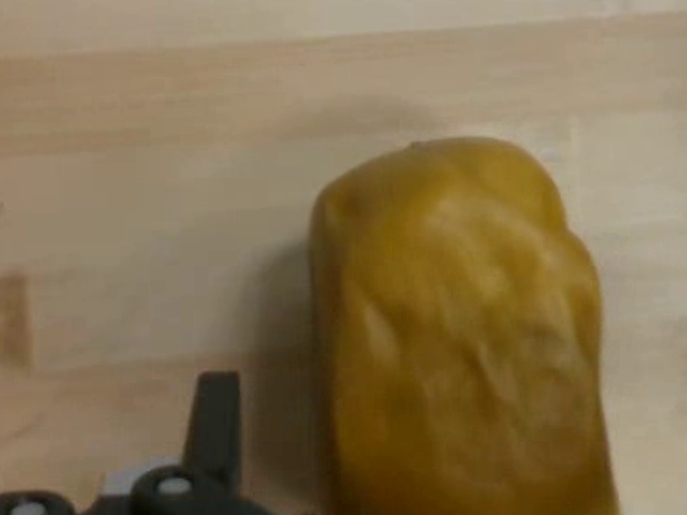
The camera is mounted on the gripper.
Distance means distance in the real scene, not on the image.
How far does the spot at <574, 175> sit from the spot at <11, 33>? A rough figure will do.
They're about 6 inches apart.
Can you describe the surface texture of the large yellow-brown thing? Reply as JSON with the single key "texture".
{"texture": "lumpy and dented"}
What's the distance from my viewpoint to the spot at <11, 33>? A rough figure will do.
Approximately 11 inches.
distance camera the yellow-brown lumpy vegetable at <466, 347>
A rough figure will do.
8 inches.
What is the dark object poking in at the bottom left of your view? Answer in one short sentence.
It looks like part of your own gripper.
What is the true 3D distance from the spot at <682, 374> to the yellow-brown lumpy vegetable at <466, 347>? A rough figure will do.
3 inches
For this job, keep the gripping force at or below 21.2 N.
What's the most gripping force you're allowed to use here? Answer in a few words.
21.2 N
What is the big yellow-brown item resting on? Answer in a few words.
A pale wooden surface
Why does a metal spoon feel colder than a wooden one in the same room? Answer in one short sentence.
Metal conducts heat away from your hand faster than wood does.
